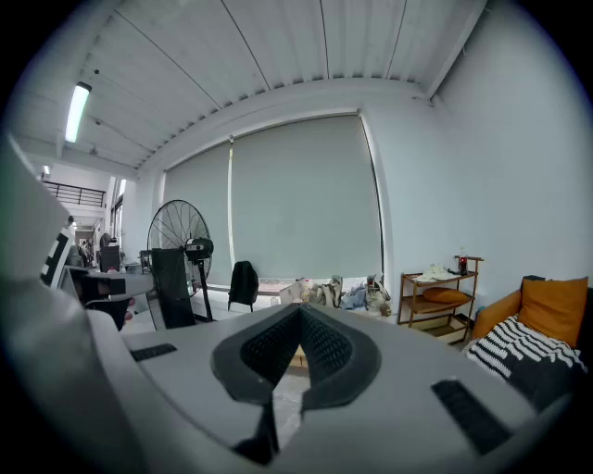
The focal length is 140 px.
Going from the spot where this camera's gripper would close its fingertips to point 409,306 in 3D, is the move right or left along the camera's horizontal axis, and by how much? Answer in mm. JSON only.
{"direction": "right", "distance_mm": 878}

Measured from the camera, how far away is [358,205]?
4.411 feet

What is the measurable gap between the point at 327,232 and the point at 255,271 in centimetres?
88.6

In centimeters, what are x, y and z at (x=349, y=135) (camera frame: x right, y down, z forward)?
(57.3, -116.3, 135.3)

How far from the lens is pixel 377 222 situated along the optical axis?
130.9cm

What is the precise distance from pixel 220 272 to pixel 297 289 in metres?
1.09

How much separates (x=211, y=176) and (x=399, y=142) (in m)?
2.35

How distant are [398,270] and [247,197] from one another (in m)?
1.76

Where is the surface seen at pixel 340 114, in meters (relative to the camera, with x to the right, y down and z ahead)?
(0.493, -1.488, 1.343)

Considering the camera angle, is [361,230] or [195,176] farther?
[195,176]

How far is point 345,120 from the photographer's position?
1.36 meters

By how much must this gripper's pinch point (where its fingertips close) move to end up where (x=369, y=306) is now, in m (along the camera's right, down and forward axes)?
(0.628, 0.578, 0.998)

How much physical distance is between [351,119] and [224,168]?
5.735 feet

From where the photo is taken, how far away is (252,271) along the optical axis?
1443mm

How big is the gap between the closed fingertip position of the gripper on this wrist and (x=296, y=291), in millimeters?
1293

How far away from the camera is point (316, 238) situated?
1.42m

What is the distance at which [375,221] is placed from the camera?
131.3 centimetres

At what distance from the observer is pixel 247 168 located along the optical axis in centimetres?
158.6

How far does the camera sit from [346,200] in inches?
53.72

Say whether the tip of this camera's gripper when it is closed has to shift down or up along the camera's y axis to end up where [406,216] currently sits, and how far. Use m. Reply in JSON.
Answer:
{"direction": "up", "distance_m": 0.235}

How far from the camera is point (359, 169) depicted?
52.77 inches

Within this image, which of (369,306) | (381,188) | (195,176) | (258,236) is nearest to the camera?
(369,306)

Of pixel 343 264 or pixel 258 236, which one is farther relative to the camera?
pixel 258 236

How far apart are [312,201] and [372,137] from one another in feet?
3.11

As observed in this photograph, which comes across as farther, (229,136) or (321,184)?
(229,136)

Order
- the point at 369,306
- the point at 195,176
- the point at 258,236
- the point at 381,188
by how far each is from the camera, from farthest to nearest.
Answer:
the point at 195,176 > the point at 258,236 > the point at 381,188 > the point at 369,306

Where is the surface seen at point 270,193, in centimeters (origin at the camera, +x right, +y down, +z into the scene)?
(-33.6, -49.4, 152.3)
